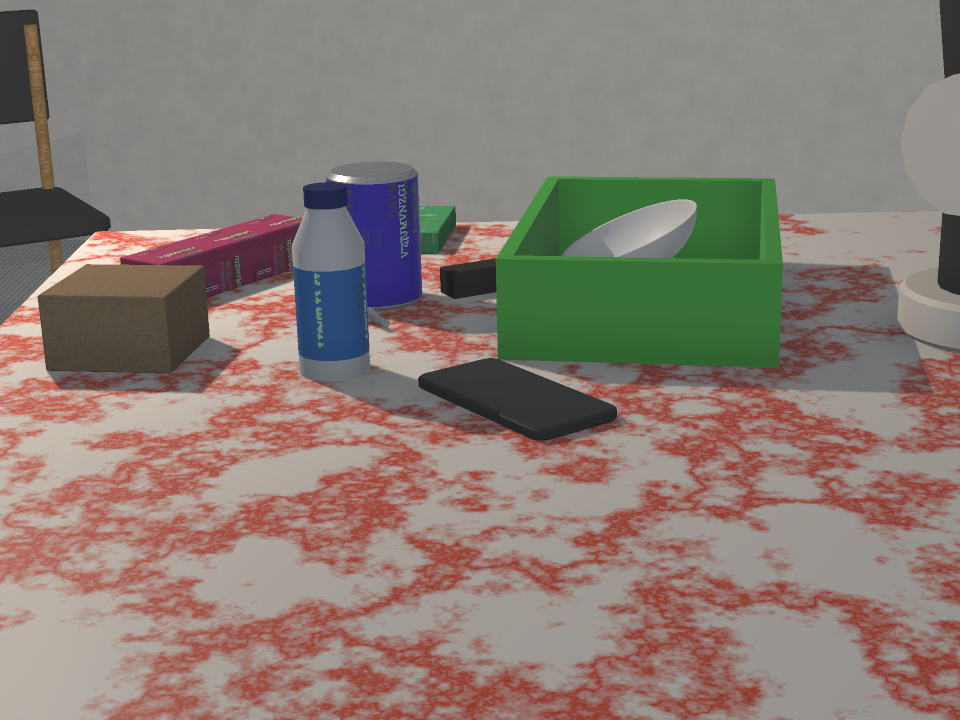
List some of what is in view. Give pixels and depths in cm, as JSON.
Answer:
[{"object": "can", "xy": [386, 229], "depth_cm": 120.1}, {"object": "box", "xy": [124, 318], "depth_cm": 107.5}]

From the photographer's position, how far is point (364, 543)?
2.635 feet

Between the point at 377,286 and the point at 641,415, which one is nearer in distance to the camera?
the point at 641,415

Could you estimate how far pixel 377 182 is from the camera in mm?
1188

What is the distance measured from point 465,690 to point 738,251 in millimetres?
758

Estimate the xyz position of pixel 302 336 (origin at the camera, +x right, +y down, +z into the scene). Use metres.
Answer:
(-0.124, -0.016, 1.059)

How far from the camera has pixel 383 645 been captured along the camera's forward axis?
697 mm

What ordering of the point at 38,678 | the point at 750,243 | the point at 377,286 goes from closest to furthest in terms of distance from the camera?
the point at 38,678, the point at 377,286, the point at 750,243

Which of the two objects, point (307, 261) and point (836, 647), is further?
point (307, 261)

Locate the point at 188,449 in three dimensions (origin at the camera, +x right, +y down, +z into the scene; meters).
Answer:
(-0.181, 0.056, 0.940)

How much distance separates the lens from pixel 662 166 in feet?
14.277

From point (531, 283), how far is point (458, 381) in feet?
0.323

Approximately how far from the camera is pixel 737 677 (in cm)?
66.2

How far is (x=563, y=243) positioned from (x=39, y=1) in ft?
12.385

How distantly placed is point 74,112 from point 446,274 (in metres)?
3.812

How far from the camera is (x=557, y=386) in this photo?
101.2 centimetres

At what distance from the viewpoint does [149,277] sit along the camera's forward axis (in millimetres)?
1119

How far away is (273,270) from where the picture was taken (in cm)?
133.8
